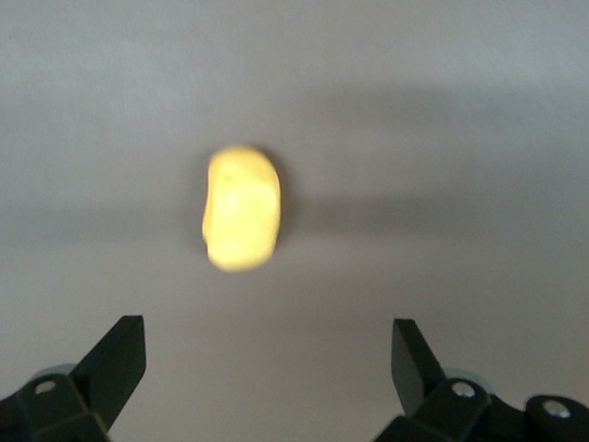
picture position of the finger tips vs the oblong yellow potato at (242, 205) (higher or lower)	Lower.
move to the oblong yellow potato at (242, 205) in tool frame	Left 26 millimeters, then up 37 millimeters, then forward 129 millimeters.
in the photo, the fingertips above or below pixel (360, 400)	Above.
